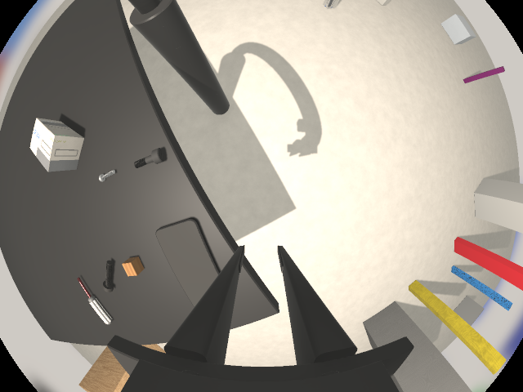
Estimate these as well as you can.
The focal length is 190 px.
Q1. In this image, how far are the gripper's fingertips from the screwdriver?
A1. The gap is 43.8 centimeters.

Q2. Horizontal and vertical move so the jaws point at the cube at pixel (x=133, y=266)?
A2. Shift it 19.2 centimeters left and 7.5 centimeters down.

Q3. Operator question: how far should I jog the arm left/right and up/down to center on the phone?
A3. Shift it 9.8 centimeters left and 5.2 centimeters down.

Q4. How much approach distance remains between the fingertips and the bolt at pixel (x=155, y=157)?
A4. That'd be 6.8 centimeters.

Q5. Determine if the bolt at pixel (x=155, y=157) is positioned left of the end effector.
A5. Yes

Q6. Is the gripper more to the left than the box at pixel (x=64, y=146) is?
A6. No

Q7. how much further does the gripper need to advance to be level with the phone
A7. I'd say 8.2 centimeters.

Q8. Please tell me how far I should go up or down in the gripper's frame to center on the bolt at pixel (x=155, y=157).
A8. Go 8.0 centimeters up.

